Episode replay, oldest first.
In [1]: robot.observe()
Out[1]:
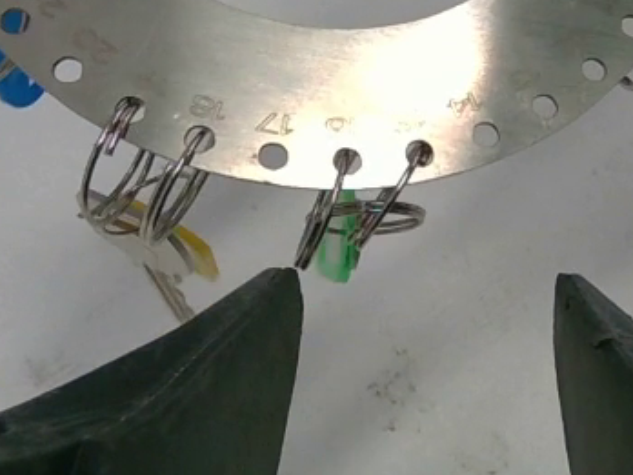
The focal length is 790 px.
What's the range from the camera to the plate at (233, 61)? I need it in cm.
Around 13.0cm.
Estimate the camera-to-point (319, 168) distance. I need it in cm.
It's about 12.8cm away.
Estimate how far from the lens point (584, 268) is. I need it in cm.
38.7cm or so.
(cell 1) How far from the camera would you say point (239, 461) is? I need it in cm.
About 11.1cm from the camera.
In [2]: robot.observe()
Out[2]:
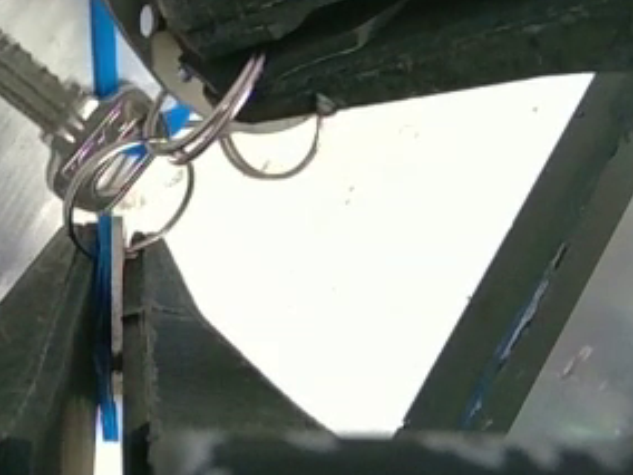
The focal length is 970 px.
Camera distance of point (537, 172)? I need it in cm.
Approximately 39.0cm.
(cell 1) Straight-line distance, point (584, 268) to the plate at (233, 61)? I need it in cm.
Around 30.1cm, point to point.
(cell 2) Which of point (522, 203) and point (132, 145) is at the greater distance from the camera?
Point (522, 203) is more distant.
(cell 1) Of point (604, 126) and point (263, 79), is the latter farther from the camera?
no
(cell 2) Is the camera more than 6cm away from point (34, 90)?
yes
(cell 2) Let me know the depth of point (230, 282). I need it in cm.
23.6cm, roughly.
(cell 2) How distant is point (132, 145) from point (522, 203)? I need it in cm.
I'd say 27.2cm.
